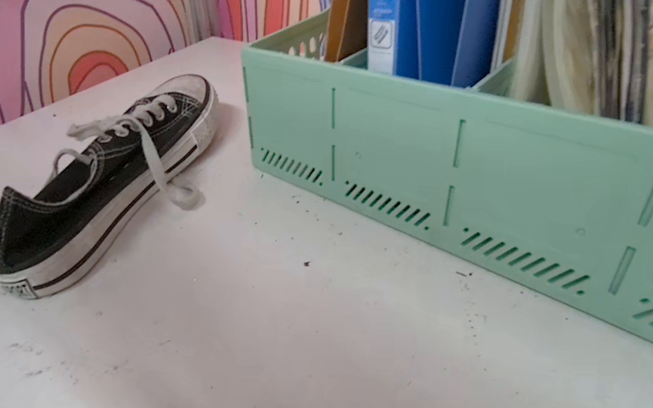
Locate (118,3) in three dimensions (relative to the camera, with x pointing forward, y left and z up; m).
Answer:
(0.609, 0.281, 0.250)

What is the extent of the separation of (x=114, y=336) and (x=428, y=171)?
0.19m

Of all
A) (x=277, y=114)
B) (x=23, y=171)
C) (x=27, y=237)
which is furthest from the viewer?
(x=23, y=171)

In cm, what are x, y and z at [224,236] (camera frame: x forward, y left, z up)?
(30.4, 6.9, -2.0)

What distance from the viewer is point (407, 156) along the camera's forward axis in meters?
0.28

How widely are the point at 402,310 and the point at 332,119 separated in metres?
0.12

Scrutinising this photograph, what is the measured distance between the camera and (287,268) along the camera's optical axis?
27.9 cm

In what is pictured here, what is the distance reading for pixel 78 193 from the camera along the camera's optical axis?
0.27m

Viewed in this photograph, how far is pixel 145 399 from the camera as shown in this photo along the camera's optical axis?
0.666ft

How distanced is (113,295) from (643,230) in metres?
0.26

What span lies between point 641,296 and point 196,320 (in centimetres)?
20.8

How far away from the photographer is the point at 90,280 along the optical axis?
0.27m

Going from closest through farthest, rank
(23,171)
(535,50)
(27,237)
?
1. (27,237)
2. (535,50)
3. (23,171)

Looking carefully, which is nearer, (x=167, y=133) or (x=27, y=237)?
(x=27, y=237)

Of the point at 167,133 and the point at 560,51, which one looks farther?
the point at 167,133

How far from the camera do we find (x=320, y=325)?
24.4cm

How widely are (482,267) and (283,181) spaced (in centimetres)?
15.2

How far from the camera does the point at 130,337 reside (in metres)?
0.23

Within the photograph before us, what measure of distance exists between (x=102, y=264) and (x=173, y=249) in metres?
0.05

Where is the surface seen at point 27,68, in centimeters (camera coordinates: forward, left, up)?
(52.7, 36.4, 15.5)

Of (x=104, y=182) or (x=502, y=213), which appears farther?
(x=104, y=182)

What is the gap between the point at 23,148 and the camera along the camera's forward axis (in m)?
0.41

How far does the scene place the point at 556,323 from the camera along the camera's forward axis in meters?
0.25
